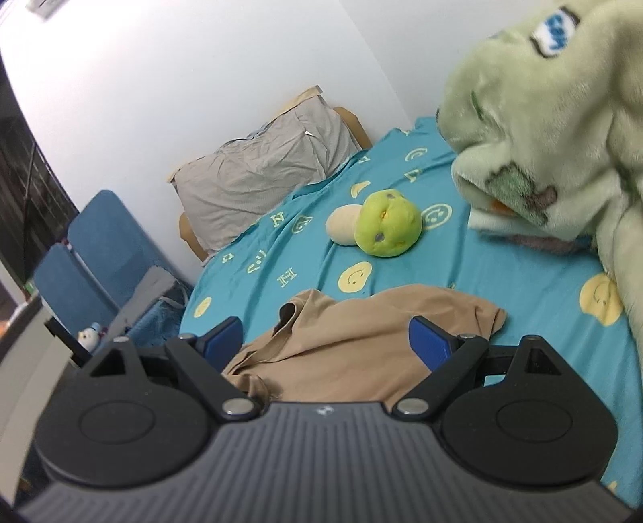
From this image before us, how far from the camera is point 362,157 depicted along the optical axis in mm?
972

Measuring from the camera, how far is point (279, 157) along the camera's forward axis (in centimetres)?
95.3

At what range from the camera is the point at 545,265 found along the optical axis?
308mm

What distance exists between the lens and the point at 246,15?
89.1 cm

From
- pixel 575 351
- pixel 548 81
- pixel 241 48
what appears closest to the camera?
pixel 548 81

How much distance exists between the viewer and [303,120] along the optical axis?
968mm

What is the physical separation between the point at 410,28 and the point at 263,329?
106.8 cm

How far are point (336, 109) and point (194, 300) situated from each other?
780 mm

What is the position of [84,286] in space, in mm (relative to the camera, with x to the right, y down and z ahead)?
(-1293, 180, 1186)

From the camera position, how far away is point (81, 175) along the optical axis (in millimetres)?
1068

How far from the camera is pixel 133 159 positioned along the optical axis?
1.089 m

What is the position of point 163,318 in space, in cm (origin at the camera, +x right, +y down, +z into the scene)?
(-60.4, 24.1, 95.7)

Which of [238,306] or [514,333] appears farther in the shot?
[238,306]

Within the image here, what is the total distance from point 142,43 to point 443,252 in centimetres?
139.9

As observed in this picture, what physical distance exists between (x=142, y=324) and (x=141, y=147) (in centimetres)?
75.1

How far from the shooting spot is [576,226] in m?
0.224

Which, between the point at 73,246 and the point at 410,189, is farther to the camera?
the point at 73,246

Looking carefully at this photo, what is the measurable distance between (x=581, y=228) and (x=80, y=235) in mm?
1765

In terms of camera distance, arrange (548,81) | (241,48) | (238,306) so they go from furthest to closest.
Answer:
(241,48) → (238,306) → (548,81)

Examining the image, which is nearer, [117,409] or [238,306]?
[117,409]

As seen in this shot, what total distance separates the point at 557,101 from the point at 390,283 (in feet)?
1.075

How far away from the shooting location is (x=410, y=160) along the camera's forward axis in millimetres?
770

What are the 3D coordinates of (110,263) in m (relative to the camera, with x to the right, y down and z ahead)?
(-1.087, 0.056, 1.203)
